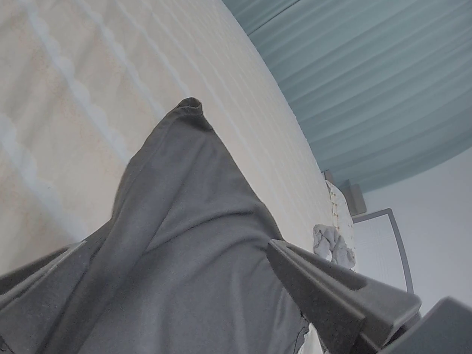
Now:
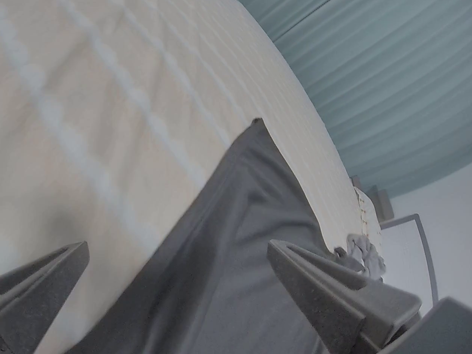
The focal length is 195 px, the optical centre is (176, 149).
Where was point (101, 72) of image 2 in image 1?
[28, 41]
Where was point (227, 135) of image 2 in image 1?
[163, 109]
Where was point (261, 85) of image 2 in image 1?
[221, 69]
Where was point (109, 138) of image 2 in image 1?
[22, 99]
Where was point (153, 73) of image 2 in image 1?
[84, 44]
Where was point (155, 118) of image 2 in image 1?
[76, 85]
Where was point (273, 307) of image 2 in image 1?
[210, 293]
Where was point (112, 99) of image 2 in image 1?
[33, 65]
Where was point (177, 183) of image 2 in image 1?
[90, 147]
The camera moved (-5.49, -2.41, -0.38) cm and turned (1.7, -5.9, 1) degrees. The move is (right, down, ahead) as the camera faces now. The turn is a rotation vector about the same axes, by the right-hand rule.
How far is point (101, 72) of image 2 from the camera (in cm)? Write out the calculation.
In image 1: (28, 41)
Lens distortion: too large to triangulate
Depth by eye ≈ 15.4 cm
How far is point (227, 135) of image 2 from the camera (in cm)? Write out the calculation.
In image 1: (163, 109)
Lens distortion: small
Corrected for the turn = (163, 109) rotated by (-1.7, 5.9, -1) degrees = (182, 115)
Parallax in x = 182 - 227 = -45 px
Pixels from centre = 182 - 176 = 6 px
Depth = (focal length × move right - pixels from centre × move ahead) / parallax = (195 × (-5.49) - 6 × (-0.38)) / (-45) = (-1070.55 - (-2.28)) / (-45) = -1068.27 / (-45) = 23.7 cm
